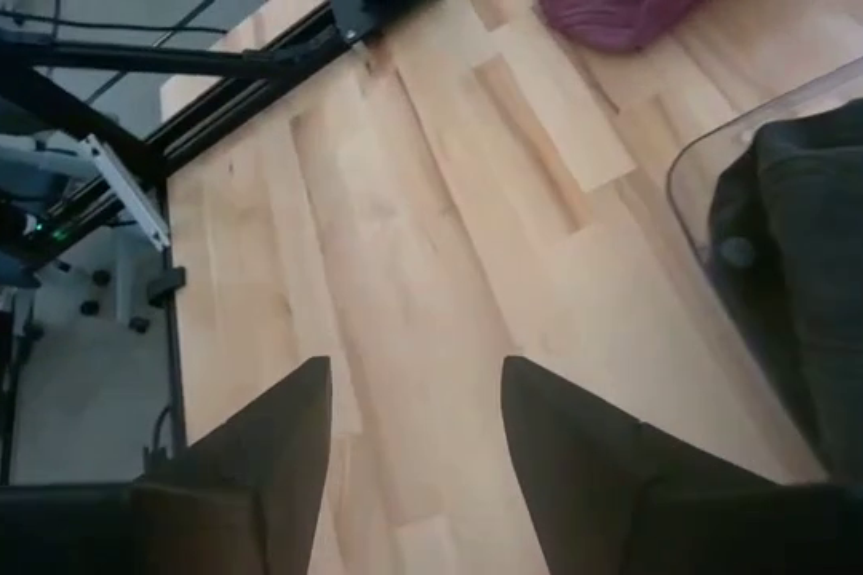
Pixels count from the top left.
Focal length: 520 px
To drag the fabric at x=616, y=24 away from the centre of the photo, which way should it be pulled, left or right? Right
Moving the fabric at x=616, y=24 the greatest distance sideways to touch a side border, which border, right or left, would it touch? Left
